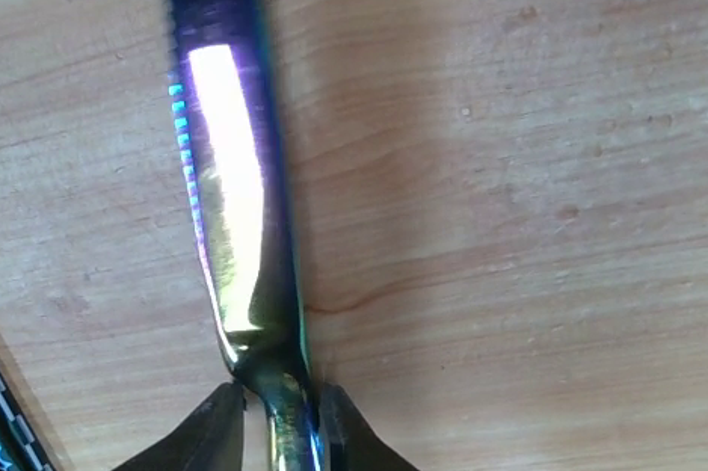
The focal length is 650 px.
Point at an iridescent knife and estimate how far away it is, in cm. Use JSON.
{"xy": [221, 91], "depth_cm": 11.7}
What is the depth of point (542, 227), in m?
0.125
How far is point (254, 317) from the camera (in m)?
0.137
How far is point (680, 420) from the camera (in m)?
0.143
